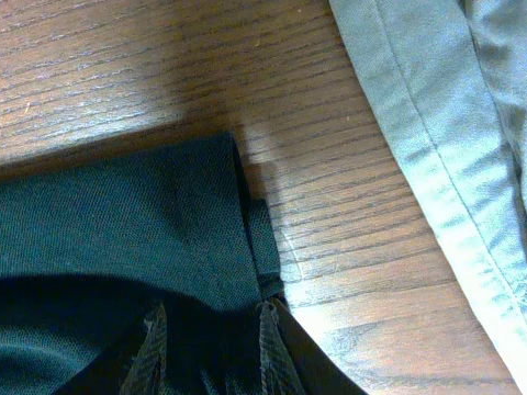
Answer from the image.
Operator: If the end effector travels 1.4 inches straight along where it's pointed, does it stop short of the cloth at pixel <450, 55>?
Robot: Yes
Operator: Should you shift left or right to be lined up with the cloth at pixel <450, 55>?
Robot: Right
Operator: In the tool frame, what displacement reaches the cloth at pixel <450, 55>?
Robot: Right 2.9 inches, then up 2.6 inches, then forward 1.8 inches
